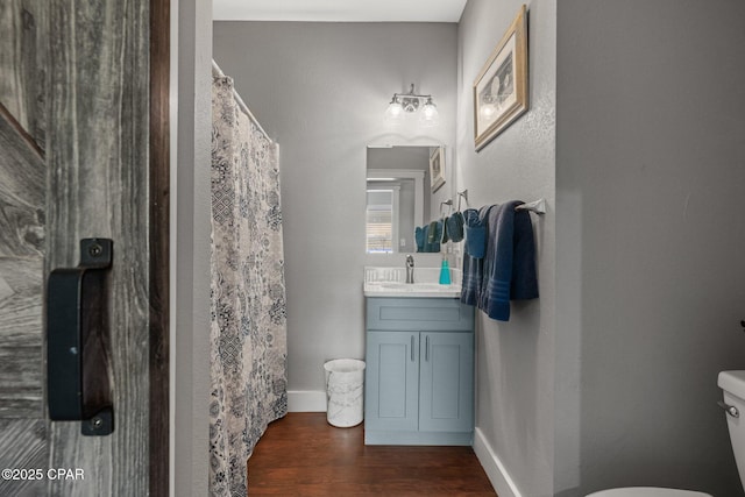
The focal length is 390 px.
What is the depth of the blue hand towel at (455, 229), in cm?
231.1
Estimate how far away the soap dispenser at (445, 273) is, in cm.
267.5
